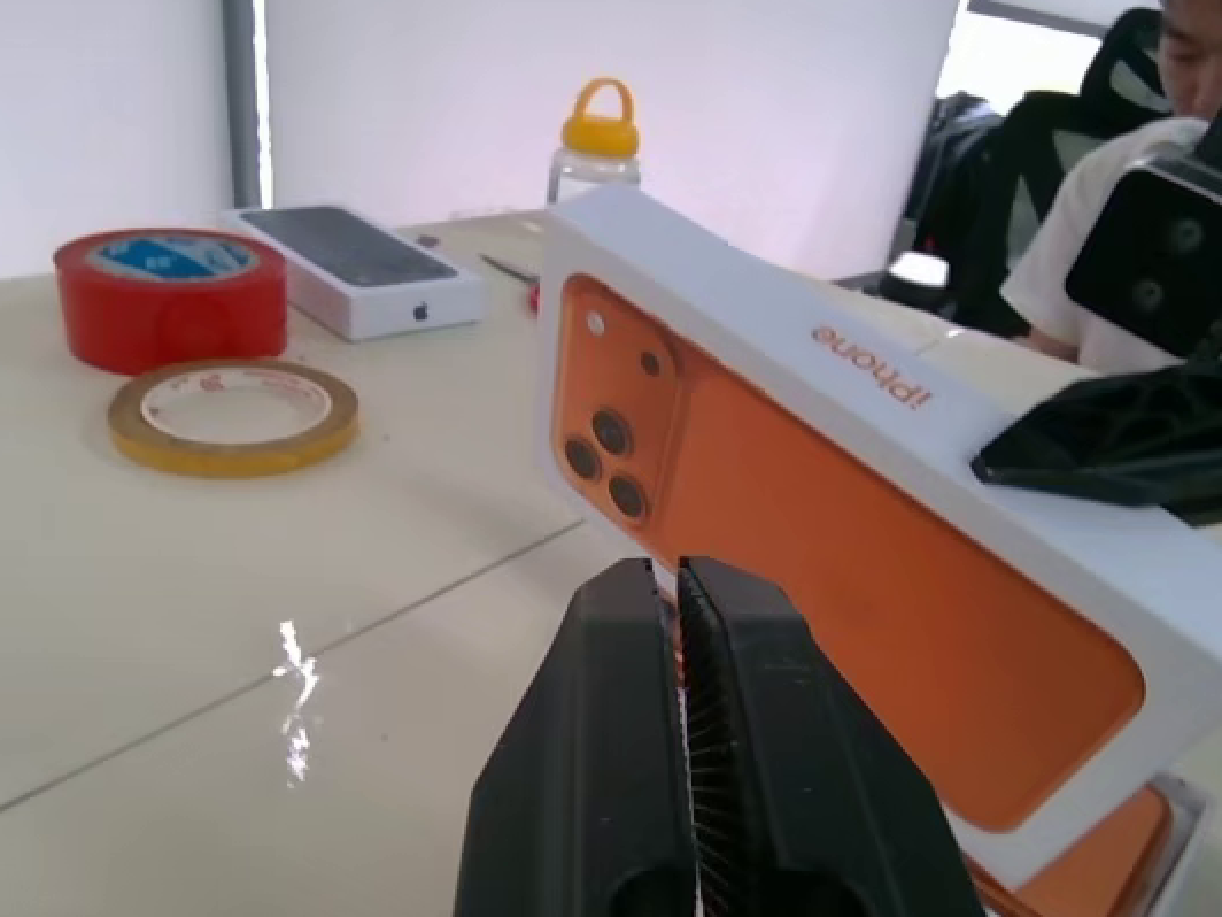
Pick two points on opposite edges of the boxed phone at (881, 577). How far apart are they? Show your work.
Actual span ≈ 17.4 cm
Edge pixels: (542, 362), (1171, 761)
Apparent span = √((1171 − 542)² + (761 − 362)²) = 745 px
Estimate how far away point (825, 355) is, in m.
0.193
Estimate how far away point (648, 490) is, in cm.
24.6
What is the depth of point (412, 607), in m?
0.319
